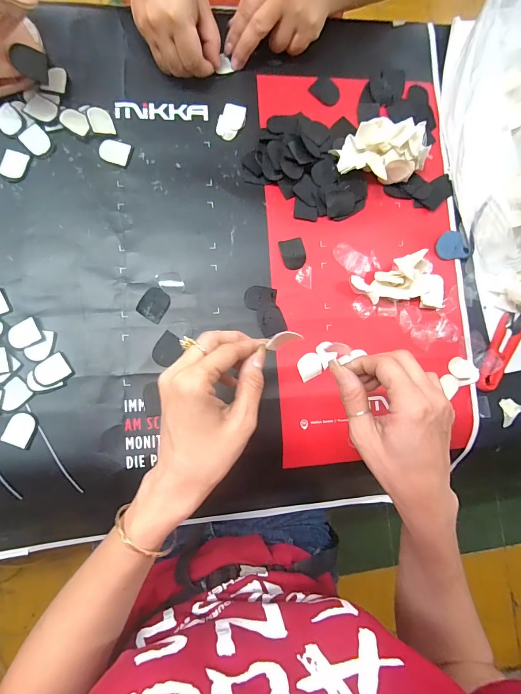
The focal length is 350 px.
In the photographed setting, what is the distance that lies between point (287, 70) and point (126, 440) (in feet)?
1.474

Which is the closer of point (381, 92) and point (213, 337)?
point (213, 337)

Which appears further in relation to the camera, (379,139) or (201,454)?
(379,139)

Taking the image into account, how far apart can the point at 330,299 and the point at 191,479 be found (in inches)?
9.63

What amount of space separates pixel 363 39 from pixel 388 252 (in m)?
0.258

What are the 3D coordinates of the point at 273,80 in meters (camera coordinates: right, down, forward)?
(0.015, -0.305, 0.401)

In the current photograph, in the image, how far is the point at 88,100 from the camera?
369mm

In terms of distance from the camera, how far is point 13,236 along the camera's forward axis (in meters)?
0.344

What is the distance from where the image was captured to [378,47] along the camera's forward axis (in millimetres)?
420

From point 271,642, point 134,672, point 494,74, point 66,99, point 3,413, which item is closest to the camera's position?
point 134,672

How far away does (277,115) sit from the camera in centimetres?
40.0

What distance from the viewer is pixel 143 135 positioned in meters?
0.377

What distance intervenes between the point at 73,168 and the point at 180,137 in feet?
0.385

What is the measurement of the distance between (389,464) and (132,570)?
7.82 inches

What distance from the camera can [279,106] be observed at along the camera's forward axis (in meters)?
0.401

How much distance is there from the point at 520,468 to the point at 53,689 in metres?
1.346

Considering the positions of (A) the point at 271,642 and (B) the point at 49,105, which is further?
(B) the point at 49,105

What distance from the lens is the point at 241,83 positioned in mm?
395

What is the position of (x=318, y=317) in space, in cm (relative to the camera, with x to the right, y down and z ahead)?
(6.4, -3.2, 38.1)

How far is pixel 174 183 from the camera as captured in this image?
1.230ft

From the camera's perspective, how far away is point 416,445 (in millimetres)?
241

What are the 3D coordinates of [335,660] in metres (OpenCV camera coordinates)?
(0.045, 0.189, 0.205)

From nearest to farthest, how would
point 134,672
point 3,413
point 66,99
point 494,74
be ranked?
point 134,672 < point 3,413 < point 66,99 < point 494,74
